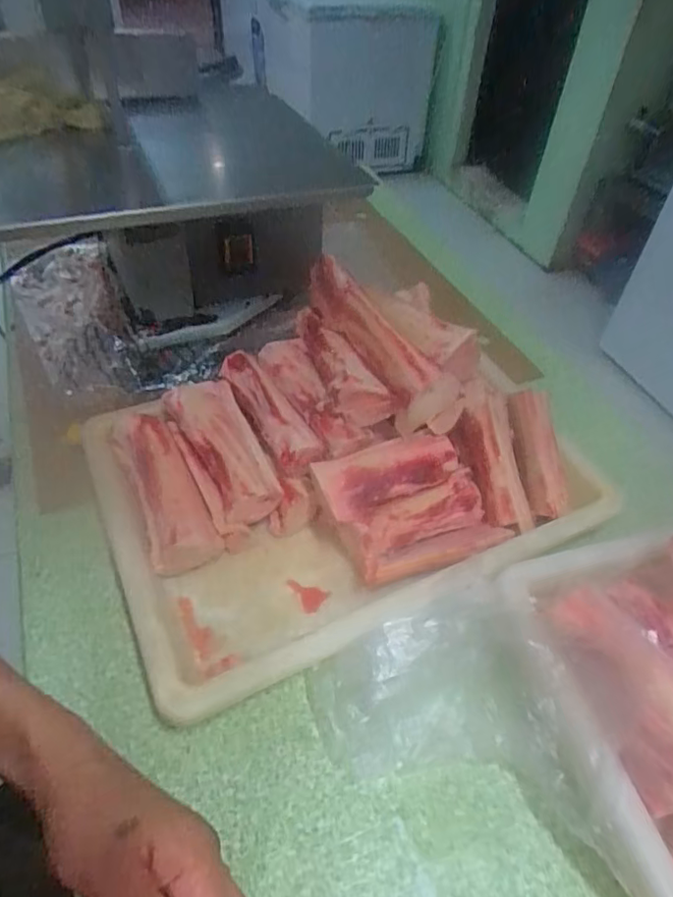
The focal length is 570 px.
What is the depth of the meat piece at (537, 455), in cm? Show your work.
Endpoints: (523, 389), (551, 520)
Real size ≈ 18.0 cm
Size in pixels = √((551 − 523)² + (520 − 389)²) = 134 px
Depth = focal length × real size ÷ size in pixels = 570 × 18.0 ÷ 134 = 76.6 cm
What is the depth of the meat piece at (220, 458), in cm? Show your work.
Endpoints: (187, 384), (265, 519)
Real size ≈ 20.2 cm
Size in pixels = √((265 − 187)² + (519 − 384)²) = 156 px
Depth = focal length × real size ÷ size in pixels = 570 × 20.2 ÷ 156 = 73.8 cm
